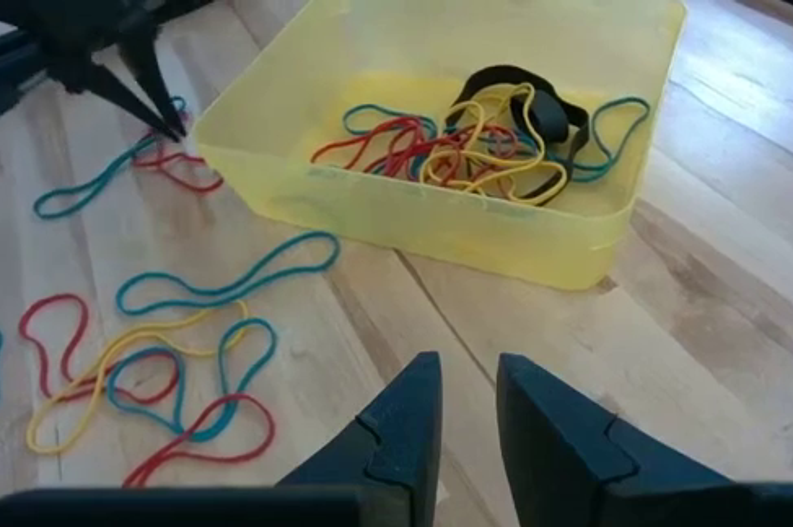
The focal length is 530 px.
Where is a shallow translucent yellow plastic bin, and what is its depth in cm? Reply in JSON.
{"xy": [391, 54], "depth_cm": 41.9}
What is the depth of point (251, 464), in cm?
25.6
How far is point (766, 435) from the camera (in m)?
0.226
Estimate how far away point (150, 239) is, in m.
0.359
